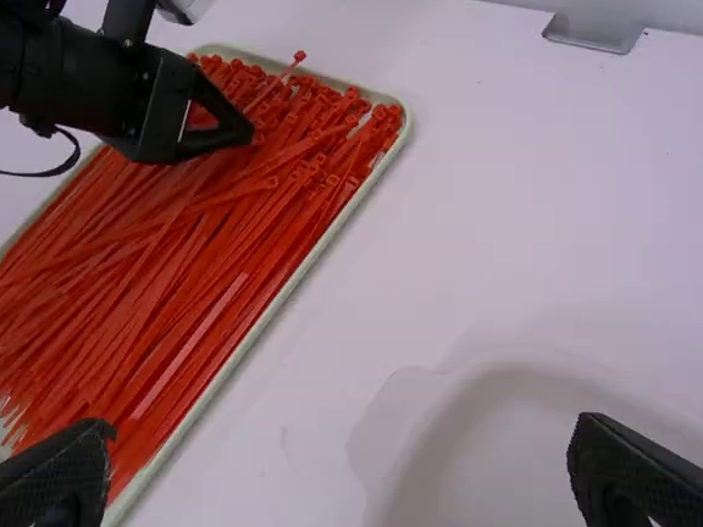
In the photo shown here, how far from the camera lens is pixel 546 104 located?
1.127 ft

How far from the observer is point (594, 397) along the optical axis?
0.221 m

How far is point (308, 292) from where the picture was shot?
0.319m

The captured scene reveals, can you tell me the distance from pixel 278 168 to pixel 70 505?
0.292 m

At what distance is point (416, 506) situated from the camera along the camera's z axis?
0.751ft

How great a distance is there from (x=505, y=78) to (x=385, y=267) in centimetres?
17.9

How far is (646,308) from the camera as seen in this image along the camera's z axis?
26.1 centimetres

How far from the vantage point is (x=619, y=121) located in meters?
0.321

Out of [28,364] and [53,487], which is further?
[28,364]

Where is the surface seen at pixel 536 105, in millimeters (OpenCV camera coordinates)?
(132, -113, 345)

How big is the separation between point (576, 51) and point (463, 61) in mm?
83

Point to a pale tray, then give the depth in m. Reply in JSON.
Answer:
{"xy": [333, 229], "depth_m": 0.324}

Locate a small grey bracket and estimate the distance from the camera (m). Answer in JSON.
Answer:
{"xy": [594, 32], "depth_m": 0.371}

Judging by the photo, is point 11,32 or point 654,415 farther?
point 11,32

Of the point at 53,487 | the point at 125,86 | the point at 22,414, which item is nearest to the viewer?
the point at 53,487

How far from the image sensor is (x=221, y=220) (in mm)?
345

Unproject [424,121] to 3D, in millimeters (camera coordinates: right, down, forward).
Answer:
(55, -108, 365)

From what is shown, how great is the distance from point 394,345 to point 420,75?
22.8cm

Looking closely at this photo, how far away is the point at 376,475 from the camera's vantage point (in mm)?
216

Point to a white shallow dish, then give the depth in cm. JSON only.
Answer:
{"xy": [521, 456], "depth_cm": 24.0}
